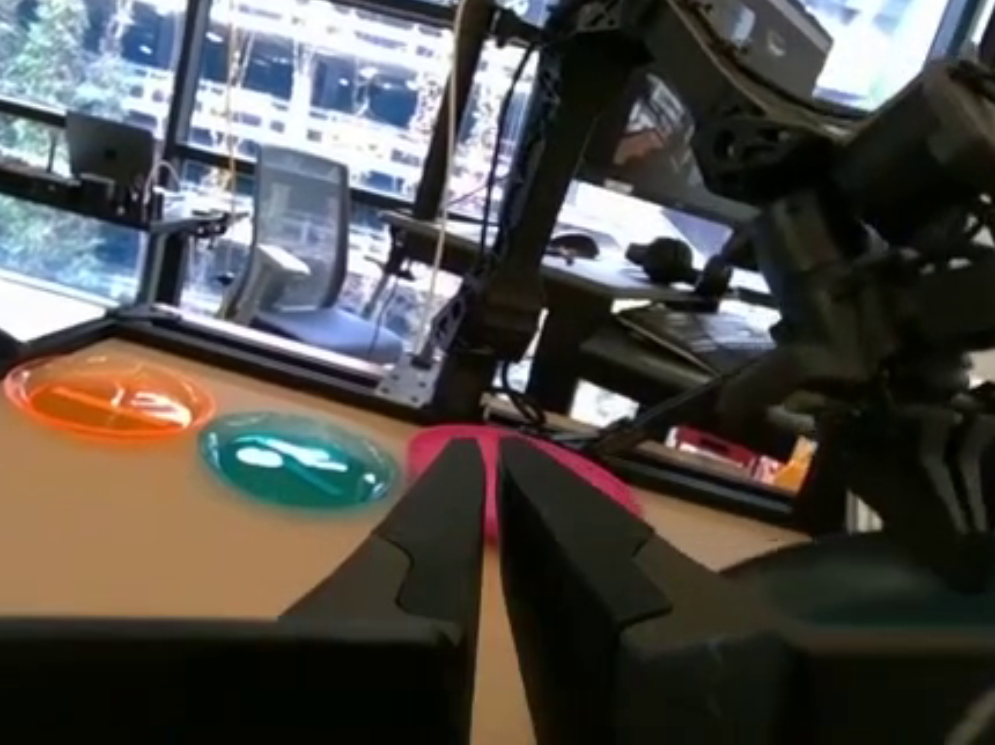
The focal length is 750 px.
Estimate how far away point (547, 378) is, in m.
1.12
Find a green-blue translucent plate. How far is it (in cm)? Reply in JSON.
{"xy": [299, 459], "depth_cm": 59.4}
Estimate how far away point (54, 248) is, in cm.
316.0
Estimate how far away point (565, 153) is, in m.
0.66
